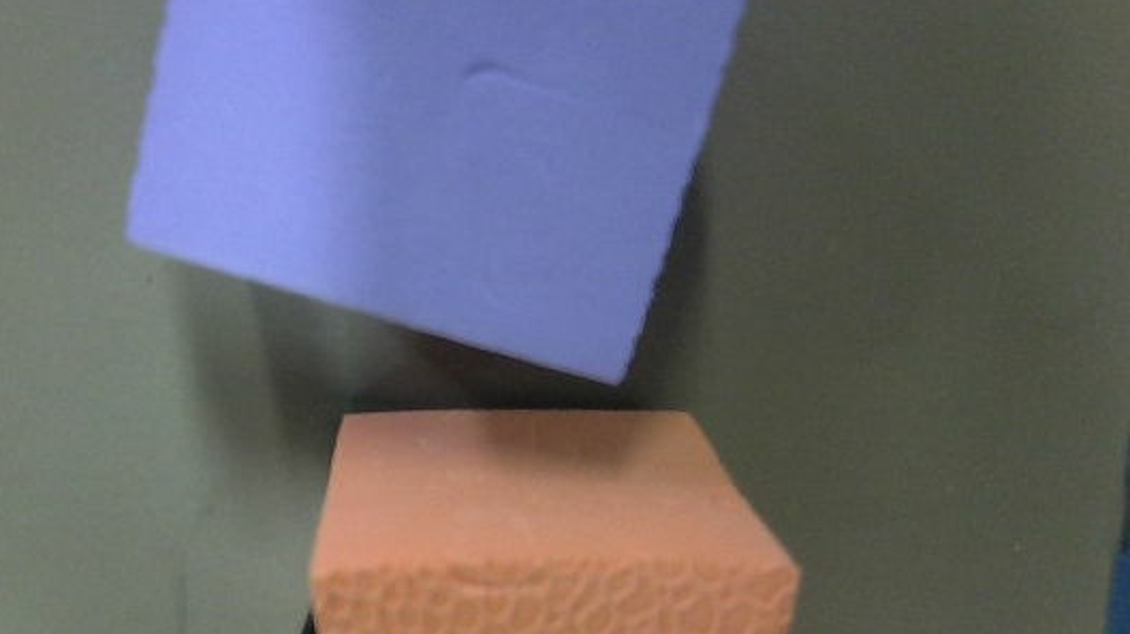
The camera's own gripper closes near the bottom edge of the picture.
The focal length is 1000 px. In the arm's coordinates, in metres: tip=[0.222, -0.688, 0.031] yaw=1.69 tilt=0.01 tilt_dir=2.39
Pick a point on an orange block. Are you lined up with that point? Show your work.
Orange block: pixel (554, 592)
Spot straight below the gripper: (535, 623)
Error right in the image ≈ 0.000 m
Error up in the image ≈ 0.020 m
Image right, in the arm's axes = (cos(yaw), sin(yaw)) = (cos(1.69), sin(1.69)) = (-0.119, 0.993)
Image up, in the arm's axes = (-sin(yaw), cos(yaw)) = (-0.993, -0.119)
Move = error right × image right + error up × image up = 0.000 × (-0.119, 0.993) + 0.020 × (-0.993, -0.119) = (-0.020, -0.002) m
Goal = tip + move = (0.222, -0.688) + (-0.020, -0.002) = (0.202, -0.690) m
Distance to move = √((-0.020)² + (-0.002)²) = 0.02010 m
Lined up (within 0.02 m)? 0.02010 ≥ 0.02, so no
